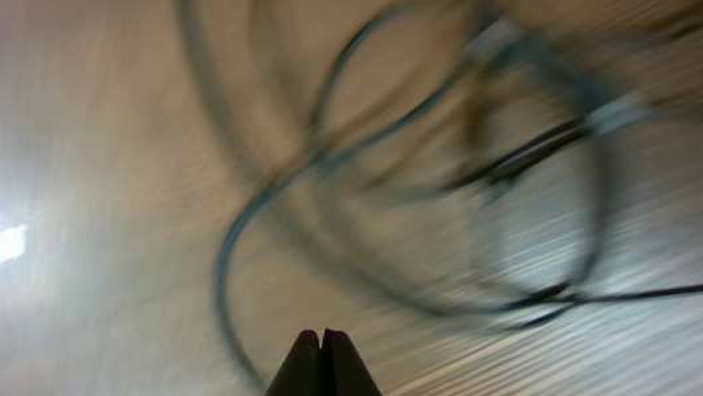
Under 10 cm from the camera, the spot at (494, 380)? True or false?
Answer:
False
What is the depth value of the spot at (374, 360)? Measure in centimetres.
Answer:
Approximately 22.1 cm
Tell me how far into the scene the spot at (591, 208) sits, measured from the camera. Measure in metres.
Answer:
Approximately 0.227 m
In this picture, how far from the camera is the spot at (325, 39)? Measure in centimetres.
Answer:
Approximately 19.3 cm
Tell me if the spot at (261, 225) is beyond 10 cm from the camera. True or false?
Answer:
True
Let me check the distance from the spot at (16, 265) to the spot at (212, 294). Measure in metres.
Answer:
Approximately 0.089 m
